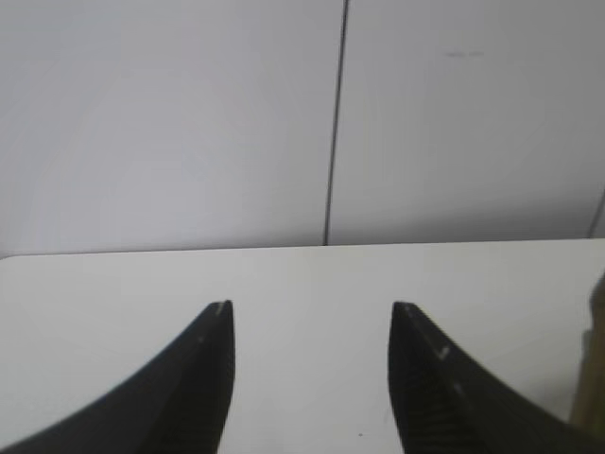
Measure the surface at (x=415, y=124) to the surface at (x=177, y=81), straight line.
263mm
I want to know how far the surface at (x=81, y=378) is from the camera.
381mm
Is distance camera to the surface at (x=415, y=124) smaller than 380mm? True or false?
false
